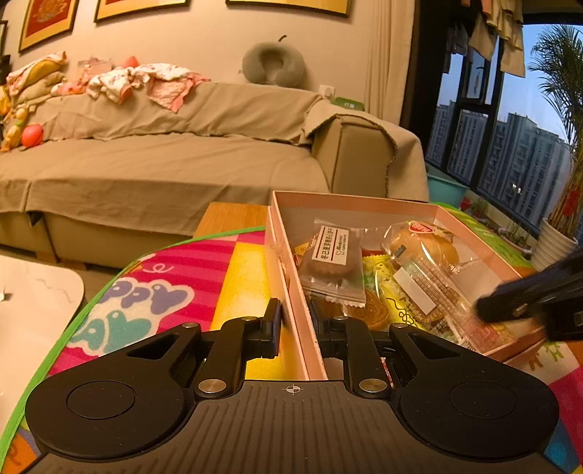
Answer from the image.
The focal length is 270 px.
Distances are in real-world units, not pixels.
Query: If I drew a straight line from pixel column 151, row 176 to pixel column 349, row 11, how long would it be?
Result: My estimate is 139.6 cm.
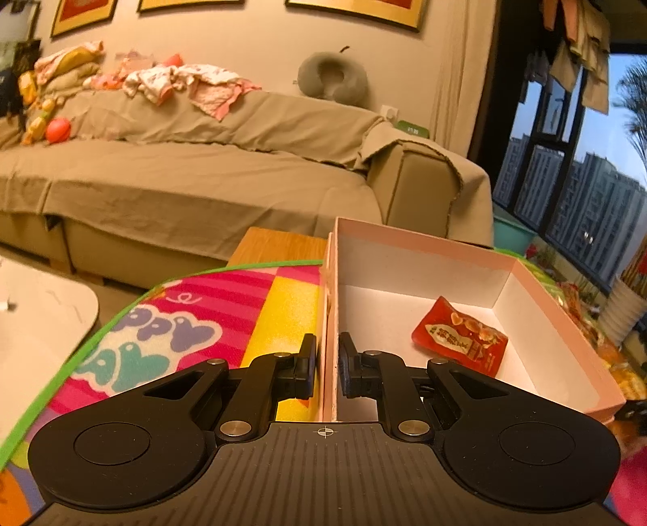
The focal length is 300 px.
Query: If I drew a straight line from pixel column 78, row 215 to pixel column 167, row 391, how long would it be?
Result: My estimate is 103.7 cm.
